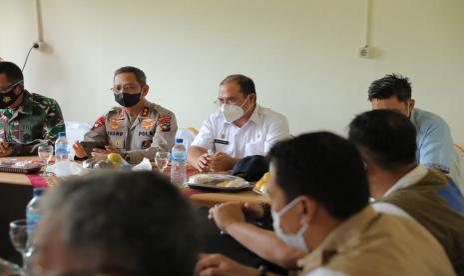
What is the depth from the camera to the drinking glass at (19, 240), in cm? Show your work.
Edge pixels: (24, 219), (24, 267)
Real size parallel to the image plane ~ 13.9 cm
Apparent size = 267 - 219 = 48 px
Focal length ~ 450 px
Distance = focal length * real size / apparent size = 450 * 13.9 / 48 = 130.3 cm
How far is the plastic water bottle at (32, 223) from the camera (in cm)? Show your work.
Edge pixels: (40, 187), (24, 268)
Real size parallel to the image plane ~ 23.3 cm
Apparent size = sqrt((40 - 24)**2 + (268 - 187)**2) = 83 px
Distance = focal length * real size / apparent size = 450 * 23.3 / 83 = 126.3 cm
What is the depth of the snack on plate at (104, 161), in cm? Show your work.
Edge pixels: (82, 165), (131, 165)
Real size parallel to the image plane ~ 26.8 cm
Apparent size = 131 - 82 = 49 px
Distance = focal length * real size / apparent size = 450 * 26.8 / 49 = 246.1 cm
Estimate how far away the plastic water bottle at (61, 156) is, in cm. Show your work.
Edge pixels: (59, 132), (62, 175)
Real size parallel to the image plane ~ 26.1 cm
Apparent size = sqrt((62 - 59)**2 + (175 - 132)**2) = 43 px
Distance = focal length * real size / apparent size = 450 * 26.1 / 43 = 273.1 cm
